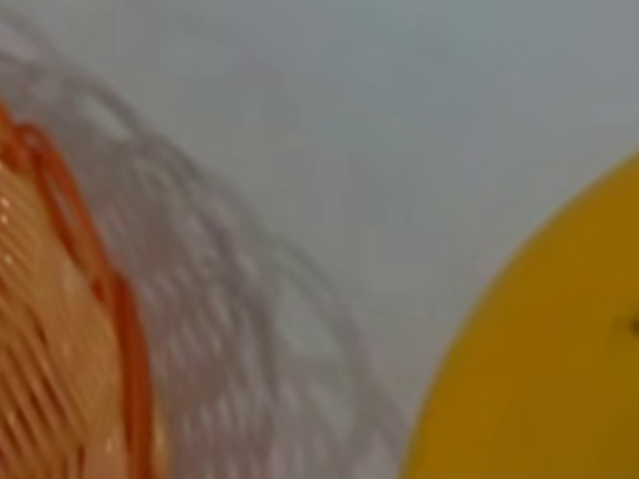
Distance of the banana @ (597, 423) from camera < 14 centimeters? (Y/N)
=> N.
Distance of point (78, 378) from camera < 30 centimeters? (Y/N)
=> Y.
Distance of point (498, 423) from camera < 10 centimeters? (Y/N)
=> N.
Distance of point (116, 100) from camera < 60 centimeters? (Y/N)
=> Y.
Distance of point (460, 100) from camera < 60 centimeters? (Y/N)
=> Y.
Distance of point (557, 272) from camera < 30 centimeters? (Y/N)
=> Y.
